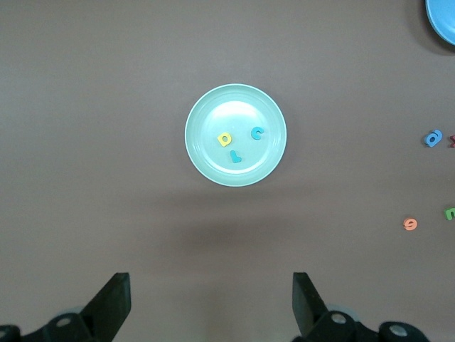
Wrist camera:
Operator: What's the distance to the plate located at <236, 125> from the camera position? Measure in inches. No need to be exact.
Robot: 22 inches or so.
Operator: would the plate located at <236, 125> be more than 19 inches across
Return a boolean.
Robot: false
